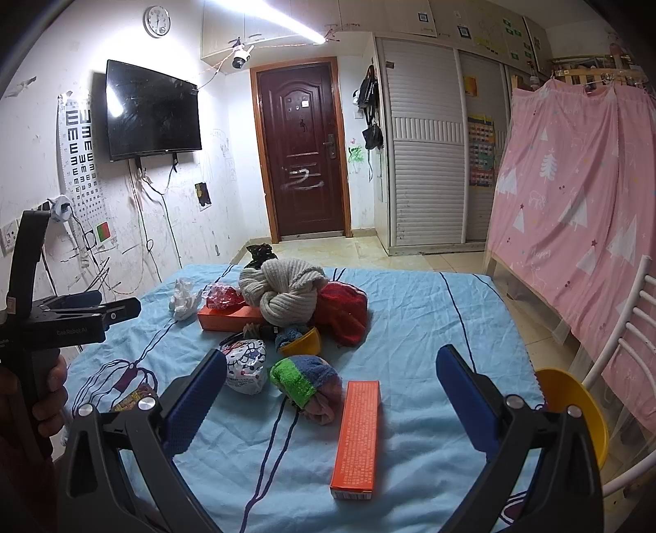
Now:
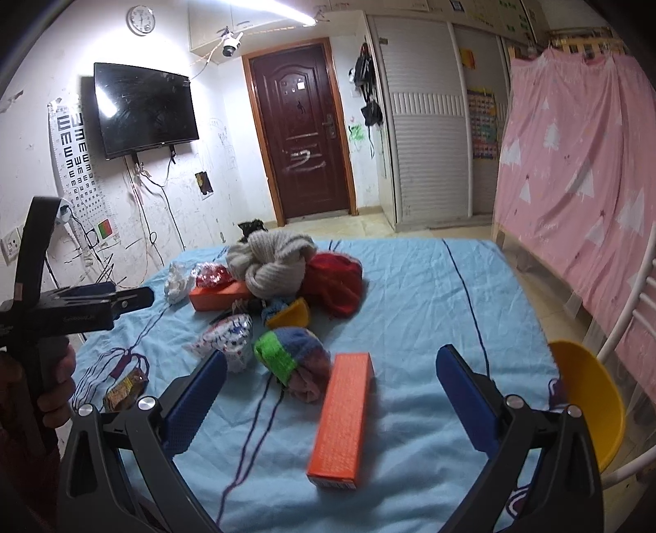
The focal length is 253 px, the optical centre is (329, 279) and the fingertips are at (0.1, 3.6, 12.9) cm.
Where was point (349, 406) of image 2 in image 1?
[364, 428]
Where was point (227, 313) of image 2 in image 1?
[238, 335]
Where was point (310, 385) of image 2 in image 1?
[326, 409]
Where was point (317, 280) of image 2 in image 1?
[327, 310]
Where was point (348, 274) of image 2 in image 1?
[355, 305]
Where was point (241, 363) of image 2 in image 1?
[258, 386]
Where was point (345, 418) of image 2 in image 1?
[362, 438]
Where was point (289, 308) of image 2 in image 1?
[303, 337]
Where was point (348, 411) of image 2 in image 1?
[364, 432]
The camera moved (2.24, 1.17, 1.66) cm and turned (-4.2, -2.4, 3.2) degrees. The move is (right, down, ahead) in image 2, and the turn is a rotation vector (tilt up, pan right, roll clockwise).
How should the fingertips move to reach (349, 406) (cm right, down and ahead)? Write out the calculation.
Match in image 1: (364, 428)
Lens distortion: too large to triangulate
Depth by eye ≈ 12.9 cm
Right of the camera ≈ 1.2 cm
Down from the camera ≈ 7.1 cm
From the fingertips = (right, down, depth) - fingertips = (1.2, 7.1, 12.9) - (0.1, 3.6, 12.9) = (1.1, 3.5, 0.0) cm
Between the fingers? no
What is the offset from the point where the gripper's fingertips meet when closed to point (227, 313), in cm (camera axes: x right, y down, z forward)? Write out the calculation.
Match in image 1: (238, 335)
Lens distortion: small
Corrected for the turn = (238, 335) rotated by (4.2, 2.4, -3.2) degrees = (254, 320)
Disparity in x = 254 - 227 = 27 px
Pixels from centre = 254 - 329 = -75 px
Depth = (focal length * move right - pixels from centre * move ahead) / disparity = (253 * 2.24 - (-75) * 1.66) / 27 = (566.72 - (-124.5)) / 27 = 691.22 / 27 = 25.6 cm
Right of the camera ≈ -11.0 cm
Down from the camera ≈ 3.6 cm
From the fingertips = (right, down, depth) - fingertips = (-11.0, 3.6, 25.6) - (0.1, 3.6, 12.9) = (-11.1, 0.0, 12.7) cm
Between the fingers? no
